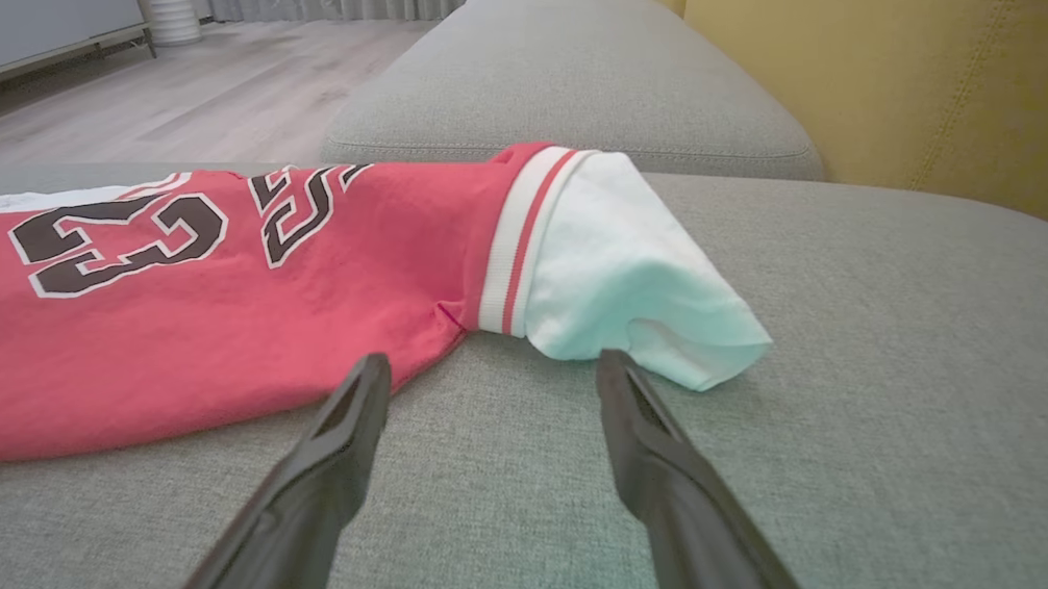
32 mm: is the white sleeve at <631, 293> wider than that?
Yes.
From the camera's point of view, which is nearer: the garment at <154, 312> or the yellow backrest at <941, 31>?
The garment.
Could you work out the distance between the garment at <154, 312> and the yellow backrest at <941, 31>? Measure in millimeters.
594 mm.
